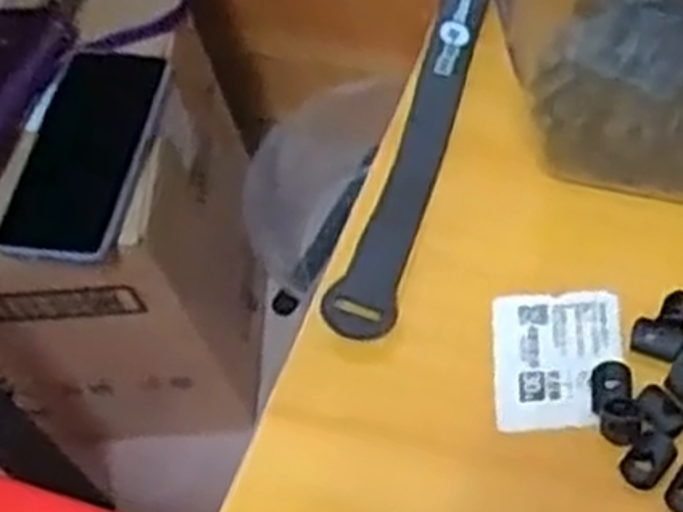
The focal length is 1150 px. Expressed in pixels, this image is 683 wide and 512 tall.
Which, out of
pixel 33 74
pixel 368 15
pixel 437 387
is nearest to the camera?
pixel 437 387

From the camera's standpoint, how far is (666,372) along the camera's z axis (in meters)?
0.414

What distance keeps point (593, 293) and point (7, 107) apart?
21.43 inches

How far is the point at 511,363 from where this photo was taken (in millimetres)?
432

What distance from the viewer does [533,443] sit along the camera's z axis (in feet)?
1.340

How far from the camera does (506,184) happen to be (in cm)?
48.2

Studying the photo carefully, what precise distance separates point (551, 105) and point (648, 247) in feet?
0.222

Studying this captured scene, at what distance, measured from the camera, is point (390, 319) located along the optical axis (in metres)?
0.452

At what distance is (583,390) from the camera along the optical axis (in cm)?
42.0

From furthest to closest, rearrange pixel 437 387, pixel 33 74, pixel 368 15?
pixel 368 15, pixel 33 74, pixel 437 387

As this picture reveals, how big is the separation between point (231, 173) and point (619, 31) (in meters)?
0.568

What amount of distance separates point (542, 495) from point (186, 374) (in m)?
0.573

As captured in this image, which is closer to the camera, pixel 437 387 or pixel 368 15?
pixel 437 387

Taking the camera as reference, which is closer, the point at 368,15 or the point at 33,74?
the point at 33,74

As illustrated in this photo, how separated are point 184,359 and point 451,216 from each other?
482 millimetres

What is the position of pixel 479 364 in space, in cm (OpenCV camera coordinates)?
(5.2, 4.1, 43.3)

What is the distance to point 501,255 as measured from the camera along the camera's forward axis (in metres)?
0.462

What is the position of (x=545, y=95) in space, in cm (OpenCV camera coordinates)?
(7.9, -6.2, 44.7)

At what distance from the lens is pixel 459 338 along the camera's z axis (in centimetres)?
44.2

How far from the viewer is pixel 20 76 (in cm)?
88.0

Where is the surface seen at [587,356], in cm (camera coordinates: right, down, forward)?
(9.3, 3.8, 42.9)

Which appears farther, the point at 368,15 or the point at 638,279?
the point at 368,15

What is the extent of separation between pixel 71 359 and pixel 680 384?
2.089ft
